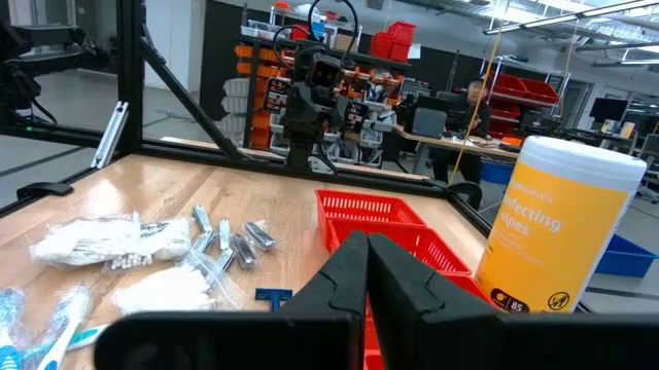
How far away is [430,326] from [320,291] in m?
0.022

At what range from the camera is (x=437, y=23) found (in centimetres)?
412.8

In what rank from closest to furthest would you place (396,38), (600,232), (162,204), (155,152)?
(600,232)
(162,204)
(155,152)
(396,38)

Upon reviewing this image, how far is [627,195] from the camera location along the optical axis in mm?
288

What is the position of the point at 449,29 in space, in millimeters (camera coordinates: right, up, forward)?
(1506, 1979, 4166)

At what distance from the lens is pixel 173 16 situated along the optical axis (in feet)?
10.981

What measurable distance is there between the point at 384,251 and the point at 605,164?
30.2 cm

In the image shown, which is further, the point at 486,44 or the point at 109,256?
the point at 486,44

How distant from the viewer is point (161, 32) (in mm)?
3365

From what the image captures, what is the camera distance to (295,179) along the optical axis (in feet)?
2.450

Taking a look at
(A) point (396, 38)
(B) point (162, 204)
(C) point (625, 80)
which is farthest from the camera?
(C) point (625, 80)

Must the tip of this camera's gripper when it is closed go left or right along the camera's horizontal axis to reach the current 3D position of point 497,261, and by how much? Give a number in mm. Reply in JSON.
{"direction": "right", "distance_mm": 180}

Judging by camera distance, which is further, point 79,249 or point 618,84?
point 618,84

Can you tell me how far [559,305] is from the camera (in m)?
0.350

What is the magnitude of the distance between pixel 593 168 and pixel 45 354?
1.538 feet

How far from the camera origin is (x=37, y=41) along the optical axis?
65.9 cm

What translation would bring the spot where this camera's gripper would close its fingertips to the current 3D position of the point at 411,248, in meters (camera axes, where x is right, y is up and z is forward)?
(0.109, -0.072, 0.379)

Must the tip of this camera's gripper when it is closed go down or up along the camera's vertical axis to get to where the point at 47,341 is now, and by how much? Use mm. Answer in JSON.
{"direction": "down", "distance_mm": 103}

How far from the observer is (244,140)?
279.8 centimetres

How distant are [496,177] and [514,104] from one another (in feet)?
2.910

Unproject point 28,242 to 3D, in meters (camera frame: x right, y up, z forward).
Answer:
(-0.346, -0.064, 0.379)

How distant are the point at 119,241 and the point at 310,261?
22.4 cm

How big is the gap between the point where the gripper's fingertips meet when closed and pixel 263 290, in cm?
28.4

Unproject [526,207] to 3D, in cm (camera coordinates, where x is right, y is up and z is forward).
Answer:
(20.6, -2.2, 34.7)

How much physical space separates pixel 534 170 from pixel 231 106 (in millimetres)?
2824

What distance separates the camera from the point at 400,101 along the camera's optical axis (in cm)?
244.2
